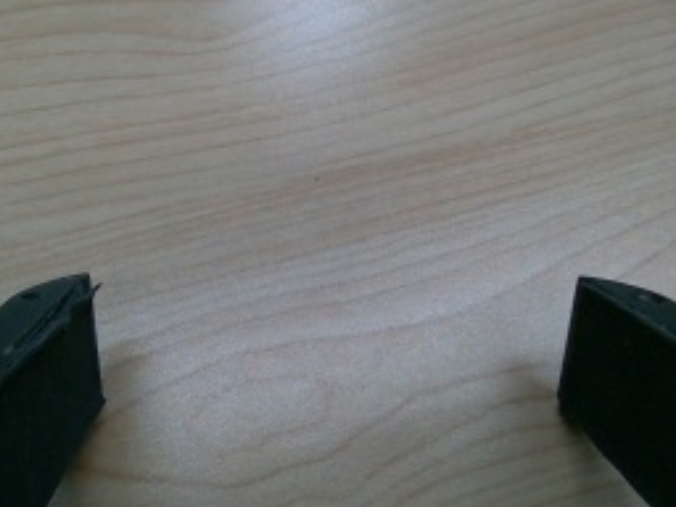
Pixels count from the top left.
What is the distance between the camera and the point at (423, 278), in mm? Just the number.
115
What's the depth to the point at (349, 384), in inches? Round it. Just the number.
4
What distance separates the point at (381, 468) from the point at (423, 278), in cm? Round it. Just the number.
4
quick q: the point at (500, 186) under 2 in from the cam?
No.
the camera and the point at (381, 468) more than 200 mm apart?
No.
